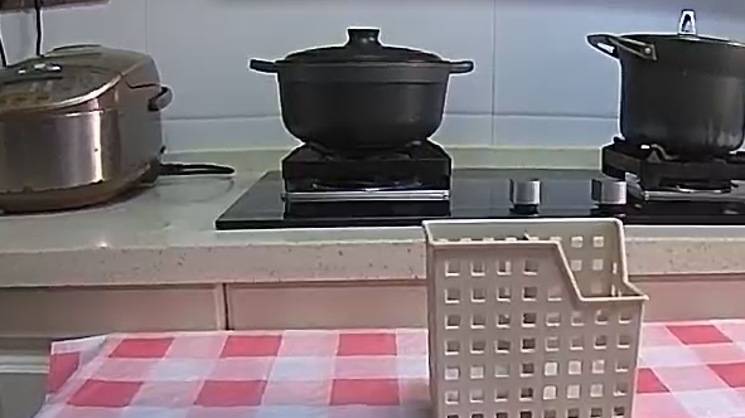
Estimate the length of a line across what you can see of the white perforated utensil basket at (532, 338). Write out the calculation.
Real span ≈ 14.6 cm
Edge pixels: (429, 335), (643, 327)
Apparent span = √((643 - 429)² + (335 - 327)²) = 214 px
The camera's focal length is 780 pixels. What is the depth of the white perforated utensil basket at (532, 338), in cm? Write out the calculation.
Depth = focal length × real span / apparent span = 780 × 14.6 / 214 = 53.2 cm
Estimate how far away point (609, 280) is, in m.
0.580
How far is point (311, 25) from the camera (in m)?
1.260
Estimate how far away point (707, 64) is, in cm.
98.6
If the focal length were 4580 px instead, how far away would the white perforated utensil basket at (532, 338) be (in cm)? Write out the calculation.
Depth = focal length × real span / apparent span = 4580 × 14.6 / 214 = 312.5 cm
